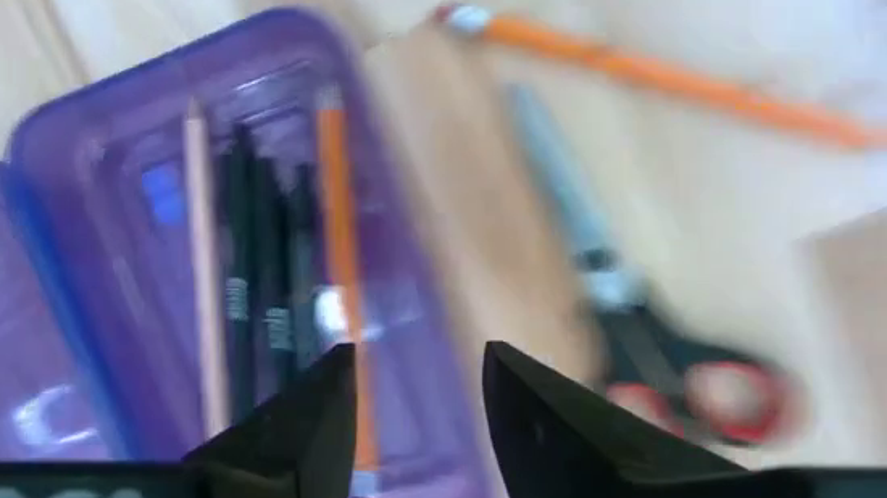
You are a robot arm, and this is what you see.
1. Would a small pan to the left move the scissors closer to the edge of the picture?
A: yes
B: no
A: yes
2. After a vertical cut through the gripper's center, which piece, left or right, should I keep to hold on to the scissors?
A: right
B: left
A: right
